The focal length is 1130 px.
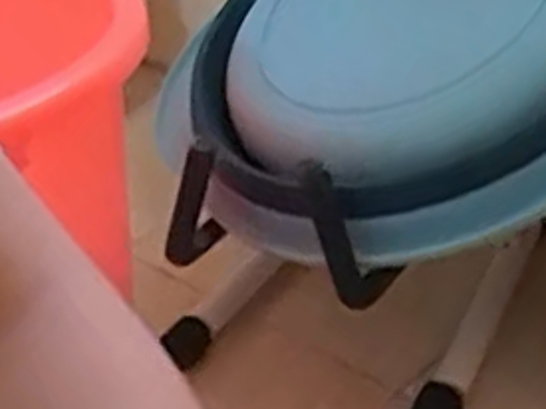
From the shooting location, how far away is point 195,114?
0.800 metres

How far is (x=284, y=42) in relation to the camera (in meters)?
0.793

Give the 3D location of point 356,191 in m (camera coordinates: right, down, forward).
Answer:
(0.050, -0.008, 0.680)

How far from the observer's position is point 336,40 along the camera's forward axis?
0.793 m

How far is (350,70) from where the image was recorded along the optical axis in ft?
2.526

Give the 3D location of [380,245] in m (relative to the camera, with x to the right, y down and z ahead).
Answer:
(0.062, 0.024, 0.661)

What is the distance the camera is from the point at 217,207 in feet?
2.474

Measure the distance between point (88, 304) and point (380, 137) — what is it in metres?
0.463

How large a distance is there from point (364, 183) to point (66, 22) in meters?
0.202

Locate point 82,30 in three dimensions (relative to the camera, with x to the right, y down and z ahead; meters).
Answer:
(-0.113, -0.103, 0.670)

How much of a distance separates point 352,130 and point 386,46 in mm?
89

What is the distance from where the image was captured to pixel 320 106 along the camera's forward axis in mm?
739

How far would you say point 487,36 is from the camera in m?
0.752

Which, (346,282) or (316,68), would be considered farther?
(316,68)

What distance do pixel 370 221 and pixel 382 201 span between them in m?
0.018

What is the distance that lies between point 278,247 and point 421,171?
10.1 centimetres

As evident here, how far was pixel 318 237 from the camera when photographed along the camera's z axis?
684 millimetres

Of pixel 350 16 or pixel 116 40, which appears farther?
pixel 350 16

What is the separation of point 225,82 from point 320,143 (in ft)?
0.378

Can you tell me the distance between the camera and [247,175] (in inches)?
28.85

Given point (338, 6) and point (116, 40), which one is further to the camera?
point (338, 6)
